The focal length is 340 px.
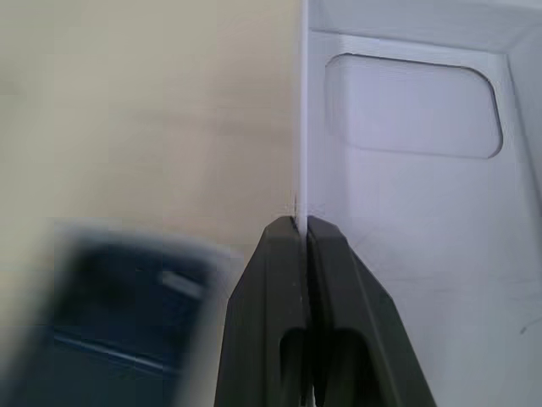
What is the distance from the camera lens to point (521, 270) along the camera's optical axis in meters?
0.126

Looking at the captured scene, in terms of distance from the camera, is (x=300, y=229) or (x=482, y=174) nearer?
(x=300, y=229)

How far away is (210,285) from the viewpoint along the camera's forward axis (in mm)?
141

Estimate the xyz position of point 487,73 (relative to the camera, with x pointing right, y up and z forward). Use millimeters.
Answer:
(106, 62, 158)

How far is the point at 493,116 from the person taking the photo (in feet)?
0.498

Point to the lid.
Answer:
(423,212)

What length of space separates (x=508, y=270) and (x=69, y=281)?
181 mm

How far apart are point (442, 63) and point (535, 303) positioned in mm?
110

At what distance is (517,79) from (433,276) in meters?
0.111

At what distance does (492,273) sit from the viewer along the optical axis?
12.3cm

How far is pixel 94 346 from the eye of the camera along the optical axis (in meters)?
0.136

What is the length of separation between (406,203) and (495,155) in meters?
0.054

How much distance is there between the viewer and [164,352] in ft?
0.436

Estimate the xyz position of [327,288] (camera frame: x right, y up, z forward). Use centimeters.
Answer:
(1.2, -1.6, 6.4)

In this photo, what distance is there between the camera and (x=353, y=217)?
123 mm

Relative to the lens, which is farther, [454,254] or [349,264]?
[454,254]

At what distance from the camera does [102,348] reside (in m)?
0.135
